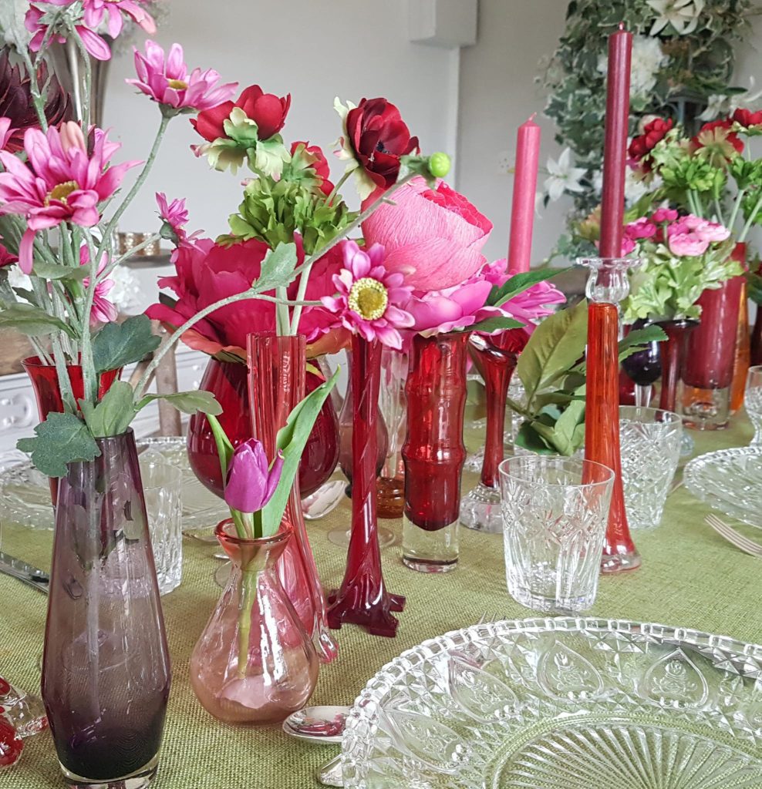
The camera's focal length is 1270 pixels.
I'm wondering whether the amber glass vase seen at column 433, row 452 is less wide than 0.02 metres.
No.
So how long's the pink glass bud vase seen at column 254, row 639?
Maybe 0.103 metres.
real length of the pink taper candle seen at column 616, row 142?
It comes to about 0.168 metres.
